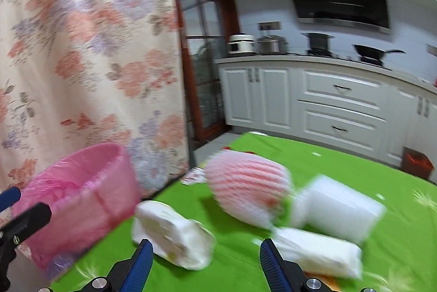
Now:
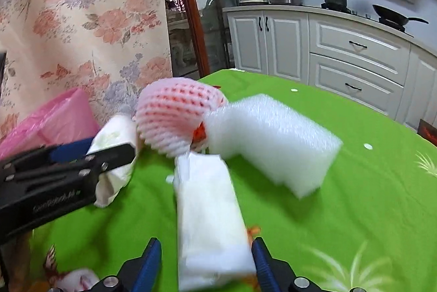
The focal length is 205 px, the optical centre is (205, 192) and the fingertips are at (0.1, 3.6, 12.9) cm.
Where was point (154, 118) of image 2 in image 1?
[237, 192]
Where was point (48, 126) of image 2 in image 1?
[104, 186]
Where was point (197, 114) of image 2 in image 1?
[275, 189]
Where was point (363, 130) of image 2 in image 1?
[373, 183]
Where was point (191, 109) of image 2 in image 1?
[270, 185]
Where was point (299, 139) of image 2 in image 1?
[364, 211]
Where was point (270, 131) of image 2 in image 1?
[342, 206]
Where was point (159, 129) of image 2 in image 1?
[242, 201]
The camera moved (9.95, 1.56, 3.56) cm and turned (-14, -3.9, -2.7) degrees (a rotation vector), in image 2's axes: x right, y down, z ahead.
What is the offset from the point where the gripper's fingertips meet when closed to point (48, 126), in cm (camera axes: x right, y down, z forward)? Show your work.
In image 1: (104, 186)
Lens distortion: too large to triangulate
Depth by eye ~ 20.3 cm
Right of the camera ~ -21.2 cm
Down from the camera ~ -8.9 cm
Offset = (right, down, depth) - fingertips = (-21.2, -8.9, 20.3) - (0.1, 3.6, 12.9) = (-21.3, -12.5, 7.4) cm
Between the fingers? no
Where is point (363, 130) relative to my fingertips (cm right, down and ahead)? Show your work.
In image 1: (373, 183)
Lens distortion: too large to triangulate
Depth by eye ~ 18.0 cm
Right of the camera ~ 18.6 cm
Down from the camera ~ -7.4 cm
Offset = (right, down, depth) - fingertips = (18.6, -7.4, 18.0) - (0.1, 3.6, 12.9) = (18.5, -11.0, 5.1) cm
Between the fingers? no
